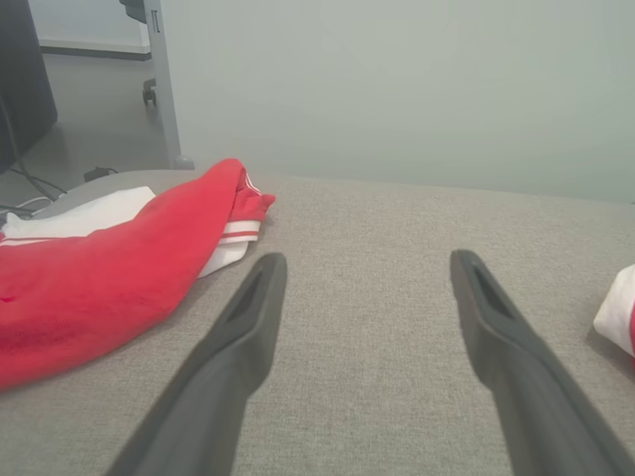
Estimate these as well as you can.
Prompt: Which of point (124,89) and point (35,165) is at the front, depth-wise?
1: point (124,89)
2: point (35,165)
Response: 2: point (35,165)

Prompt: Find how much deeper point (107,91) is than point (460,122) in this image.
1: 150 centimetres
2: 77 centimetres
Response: 1: 150 centimetres

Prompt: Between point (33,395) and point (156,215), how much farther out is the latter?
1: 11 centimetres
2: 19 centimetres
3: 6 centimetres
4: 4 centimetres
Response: 3: 6 centimetres

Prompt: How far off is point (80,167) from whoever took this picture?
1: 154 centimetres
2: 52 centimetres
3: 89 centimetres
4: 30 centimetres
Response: 1: 154 centimetres

